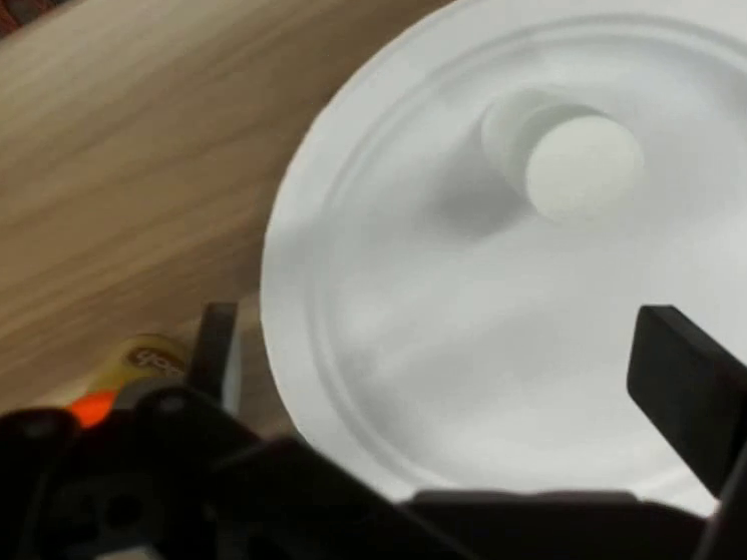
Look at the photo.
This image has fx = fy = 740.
Input: Would a ruler show the plain white bottle @ 557,155 as wider than 2 inches? Return a boolean.
Output: false
Input: How far does the plain white bottle @ 557,155 lie from the point of view of this shot?
Output: ~7.8 inches
Input: Estimate how far the plain white bottle @ 557,155 lies from the plate @ 507,365 in the physical scene.
Output: ~4.4 inches
